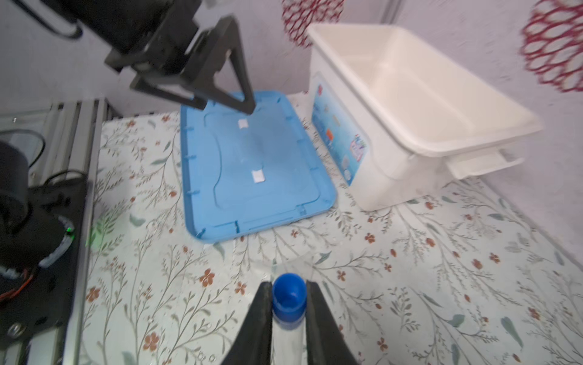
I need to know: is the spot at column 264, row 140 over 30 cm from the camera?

yes

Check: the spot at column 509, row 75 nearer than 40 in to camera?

yes

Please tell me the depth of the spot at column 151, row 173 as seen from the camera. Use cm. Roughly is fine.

approximately 35 cm

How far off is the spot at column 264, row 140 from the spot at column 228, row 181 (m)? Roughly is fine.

approximately 0.12 m

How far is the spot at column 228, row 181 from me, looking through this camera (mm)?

approximately 353 mm

